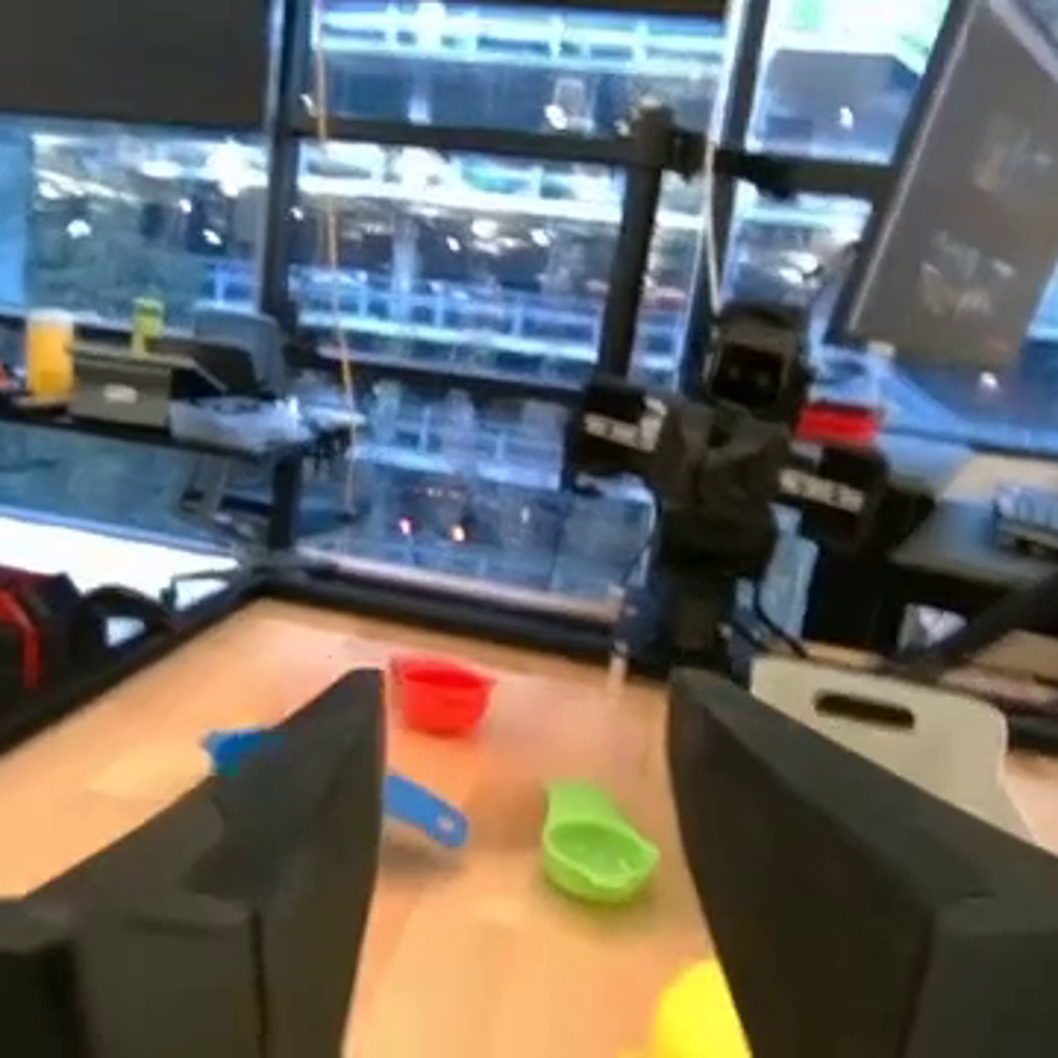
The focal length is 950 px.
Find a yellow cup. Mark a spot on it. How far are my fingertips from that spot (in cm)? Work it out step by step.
Where the fingertips would meet: pixel (522, 705), depth ≈ 11.0 cm
Yellow cup: pixel (51, 321), depth ≈ 221.2 cm
Ahead = object depth − fingertip depth = 221.2 − 11.0 = 210.2 cm
Right of the fingertips ≈ -90.4 cm
Down from the fingertips ≈ -52.5 cm
Distance = √(ahead² + right² + down²) = √(210.2² + (-90.4)² + (-52.5)²) = 234.8 cm
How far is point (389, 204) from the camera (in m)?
3.42
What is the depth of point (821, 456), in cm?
58.0
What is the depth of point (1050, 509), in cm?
116.2
